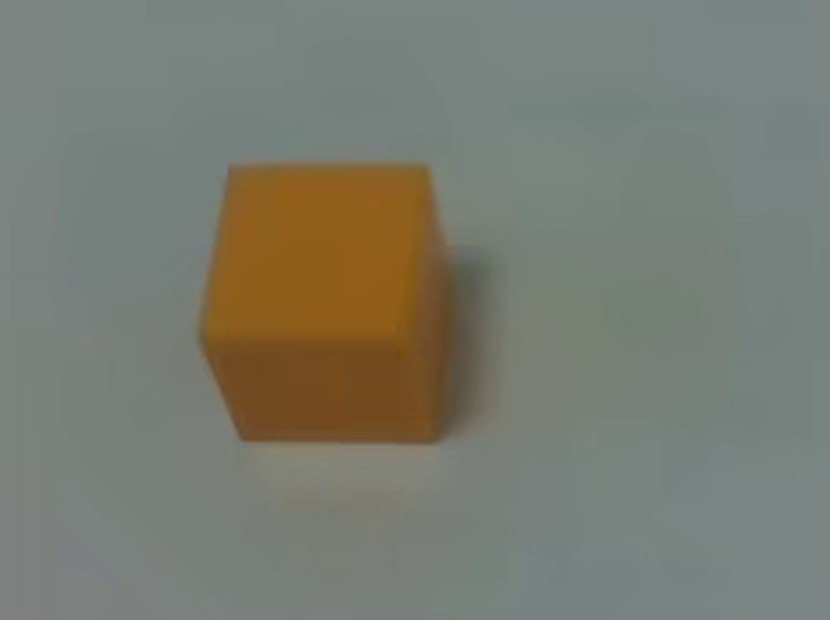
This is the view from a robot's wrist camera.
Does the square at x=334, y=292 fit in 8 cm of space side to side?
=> yep
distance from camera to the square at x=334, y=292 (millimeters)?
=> 393 mm
